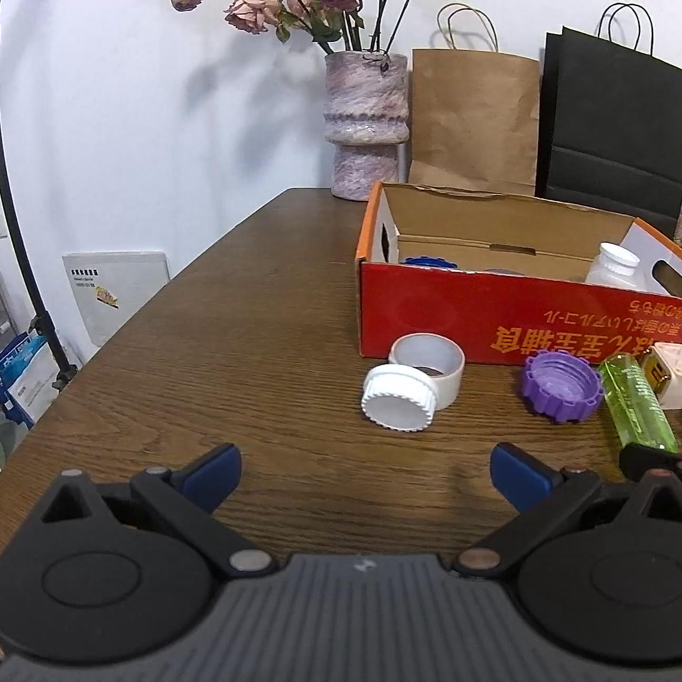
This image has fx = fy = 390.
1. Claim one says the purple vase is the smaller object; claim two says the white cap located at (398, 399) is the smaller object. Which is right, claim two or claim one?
Claim two
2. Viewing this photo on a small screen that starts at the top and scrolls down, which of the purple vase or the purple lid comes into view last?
The purple lid
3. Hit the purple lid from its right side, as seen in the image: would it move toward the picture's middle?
Yes
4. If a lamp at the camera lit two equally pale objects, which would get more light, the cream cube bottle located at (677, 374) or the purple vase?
The cream cube bottle
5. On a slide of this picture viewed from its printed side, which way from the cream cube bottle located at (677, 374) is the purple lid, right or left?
Left
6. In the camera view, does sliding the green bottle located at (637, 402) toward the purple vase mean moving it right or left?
Left
